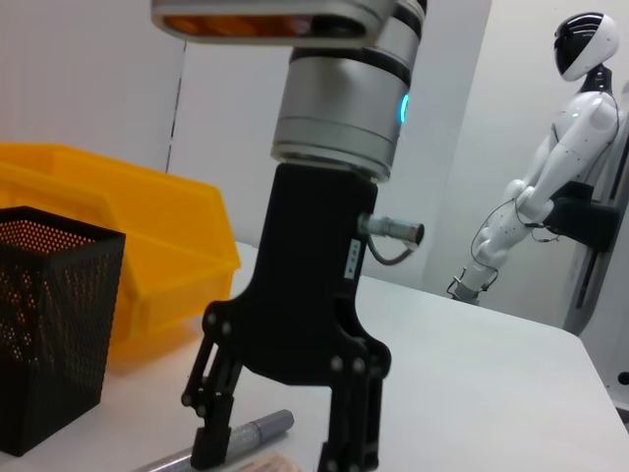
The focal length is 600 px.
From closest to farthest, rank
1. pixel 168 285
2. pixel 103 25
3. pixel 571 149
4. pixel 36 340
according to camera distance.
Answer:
pixel 36 340 → pixel 168 285 → pixel 103 25 → pixel 571 149

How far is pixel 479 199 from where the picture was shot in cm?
247.5

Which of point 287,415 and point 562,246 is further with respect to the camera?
point 562,246

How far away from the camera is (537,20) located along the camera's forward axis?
2312 mm

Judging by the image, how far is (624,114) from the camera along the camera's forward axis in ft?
6.149

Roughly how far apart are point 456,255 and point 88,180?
84.24 inches

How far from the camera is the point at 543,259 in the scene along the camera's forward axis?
2.443m

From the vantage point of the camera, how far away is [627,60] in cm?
231.5

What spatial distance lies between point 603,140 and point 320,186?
1.760m

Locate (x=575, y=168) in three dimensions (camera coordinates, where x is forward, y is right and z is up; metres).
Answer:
(1.795, 0.794, 0.208)

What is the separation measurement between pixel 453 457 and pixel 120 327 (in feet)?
0.780

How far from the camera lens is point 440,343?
611 millimetres

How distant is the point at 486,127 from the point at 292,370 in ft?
7.706

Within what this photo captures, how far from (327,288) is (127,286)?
0.201m

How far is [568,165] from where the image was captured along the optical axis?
1795 mm

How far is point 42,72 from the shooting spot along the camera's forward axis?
0.610 m

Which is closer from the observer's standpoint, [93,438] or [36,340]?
[36,340]

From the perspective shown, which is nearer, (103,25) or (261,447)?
(261,447)

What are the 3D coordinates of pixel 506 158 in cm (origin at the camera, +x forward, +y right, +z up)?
(242.6, 80.0, 32.1)

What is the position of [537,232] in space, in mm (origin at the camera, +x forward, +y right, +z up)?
(2397, 911, 24)

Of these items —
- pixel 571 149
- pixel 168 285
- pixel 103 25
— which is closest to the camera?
pixel 168 285

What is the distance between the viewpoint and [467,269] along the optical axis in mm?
2029

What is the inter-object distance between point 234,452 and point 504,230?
66.26 inches
